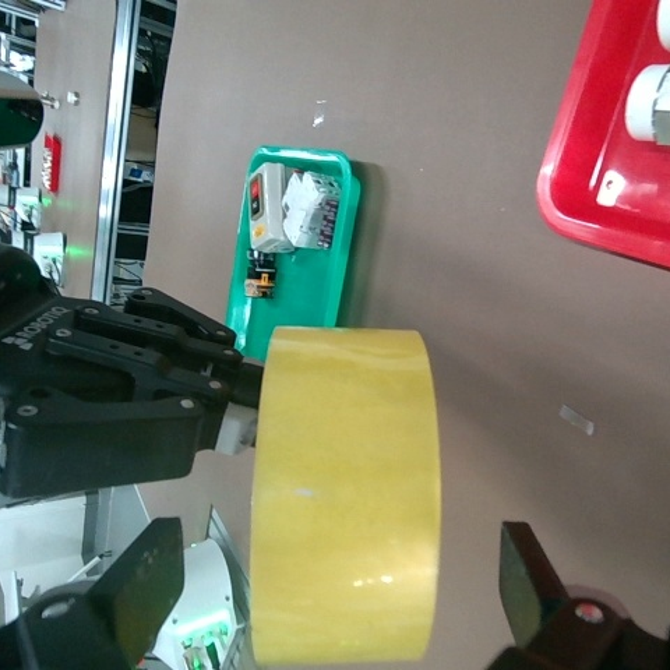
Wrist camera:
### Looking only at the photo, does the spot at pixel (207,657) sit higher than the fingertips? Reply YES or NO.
NO

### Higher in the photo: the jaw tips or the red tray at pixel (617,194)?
the red tray at pixel (617,194)

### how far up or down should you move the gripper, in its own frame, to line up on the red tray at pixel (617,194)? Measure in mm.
130 mm up

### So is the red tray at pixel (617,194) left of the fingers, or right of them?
right

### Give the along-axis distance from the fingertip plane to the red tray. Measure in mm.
roughly 204 mm

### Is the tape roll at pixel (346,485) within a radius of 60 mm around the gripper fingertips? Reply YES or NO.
YES

